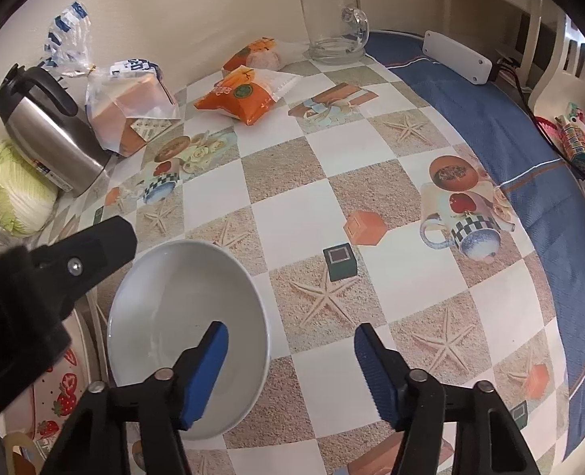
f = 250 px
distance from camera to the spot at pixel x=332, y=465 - 4.2 in
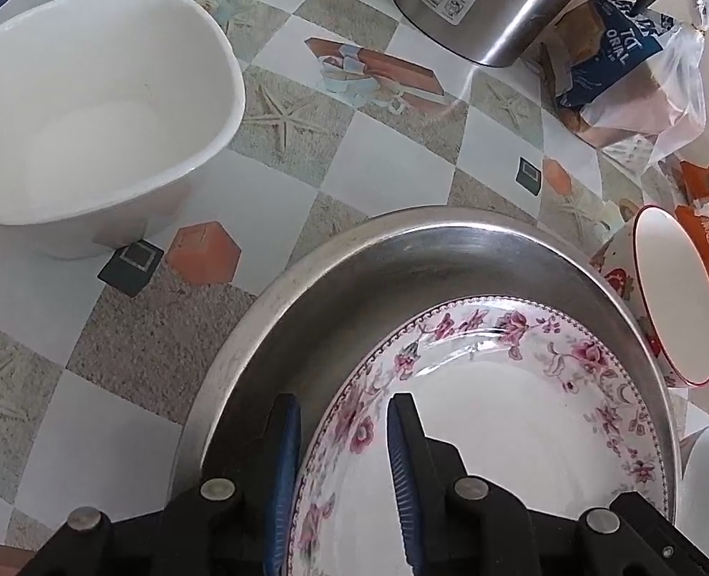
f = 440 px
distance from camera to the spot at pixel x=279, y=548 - 2.8 in
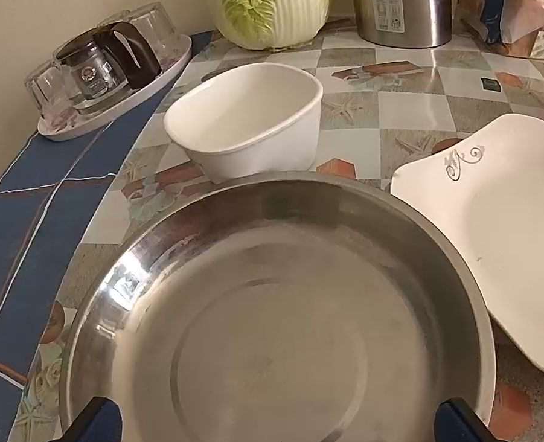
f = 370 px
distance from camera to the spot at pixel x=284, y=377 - 7.1 in
